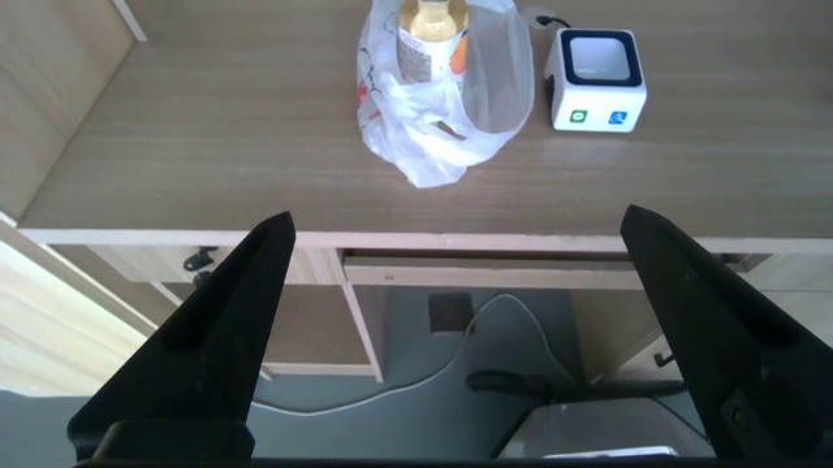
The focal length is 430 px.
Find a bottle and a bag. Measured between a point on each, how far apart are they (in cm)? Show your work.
Bottle: at (432, 39), depth ≈ 40.7 cm
Bag: at (404, 108), depth ≈ 36.6 cm
Difference across the image ≈ 8.4 cm
Depth difference = 40.7 - 36.6 = 4.1 cm
Distance = √(difference across the image² + depth difference²) = √(8.4² + 4.1²) = 9.3 cm
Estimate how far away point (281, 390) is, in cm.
105.9
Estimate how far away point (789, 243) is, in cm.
44.1
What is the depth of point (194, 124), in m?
0.53
